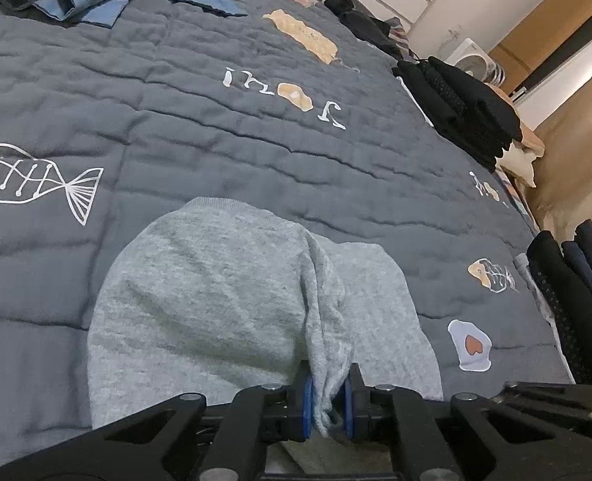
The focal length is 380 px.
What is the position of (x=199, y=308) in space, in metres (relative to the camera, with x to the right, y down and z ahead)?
(-0.039, 0.027, 0.148)

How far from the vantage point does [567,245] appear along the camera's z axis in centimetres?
51.0

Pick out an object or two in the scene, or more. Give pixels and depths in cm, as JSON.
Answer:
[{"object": "bed", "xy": [168, 113], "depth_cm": 32.2}, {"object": "grey garment", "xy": [239, 309], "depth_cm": 14.9}]

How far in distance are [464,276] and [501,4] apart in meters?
2.055

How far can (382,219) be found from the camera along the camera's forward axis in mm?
416

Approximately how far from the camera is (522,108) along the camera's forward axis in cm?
166.9

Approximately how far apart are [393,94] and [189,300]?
0.822 metres

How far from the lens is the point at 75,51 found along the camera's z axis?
300 mm

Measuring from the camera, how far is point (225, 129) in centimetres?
35.7

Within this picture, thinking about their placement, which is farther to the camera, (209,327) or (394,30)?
(394,30)

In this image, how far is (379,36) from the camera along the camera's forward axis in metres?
1.189

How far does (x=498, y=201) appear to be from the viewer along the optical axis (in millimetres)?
765

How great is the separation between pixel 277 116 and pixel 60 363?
363 mm

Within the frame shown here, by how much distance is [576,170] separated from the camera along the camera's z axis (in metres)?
1.313

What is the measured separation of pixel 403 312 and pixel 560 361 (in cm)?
40.3

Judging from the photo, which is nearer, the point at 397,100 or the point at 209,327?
the point at 209,327

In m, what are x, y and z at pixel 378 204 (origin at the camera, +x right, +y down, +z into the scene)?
(0.097, -0.043, 0.436)

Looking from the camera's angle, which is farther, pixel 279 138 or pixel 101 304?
pixel 279 138
